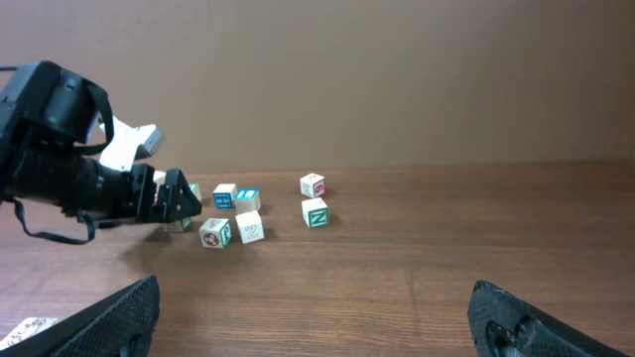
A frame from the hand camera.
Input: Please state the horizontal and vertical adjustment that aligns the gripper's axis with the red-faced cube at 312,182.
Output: 0.007m left and 0.154m down
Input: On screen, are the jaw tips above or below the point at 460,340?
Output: above
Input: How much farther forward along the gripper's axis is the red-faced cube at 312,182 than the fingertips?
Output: 0.400m
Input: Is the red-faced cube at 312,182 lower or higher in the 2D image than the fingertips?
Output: higher
